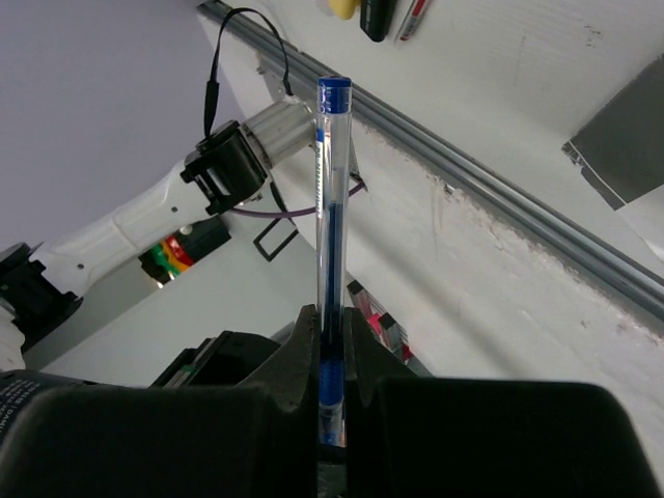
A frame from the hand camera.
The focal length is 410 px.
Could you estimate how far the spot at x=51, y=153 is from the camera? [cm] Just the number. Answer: 63.4
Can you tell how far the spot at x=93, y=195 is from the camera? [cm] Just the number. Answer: 71.9
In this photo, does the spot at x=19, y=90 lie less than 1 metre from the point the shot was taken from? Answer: Yes.
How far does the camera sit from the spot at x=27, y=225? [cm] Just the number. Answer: 68.1
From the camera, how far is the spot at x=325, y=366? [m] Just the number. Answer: 0.123
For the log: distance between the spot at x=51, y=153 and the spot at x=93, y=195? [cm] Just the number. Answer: 10.3
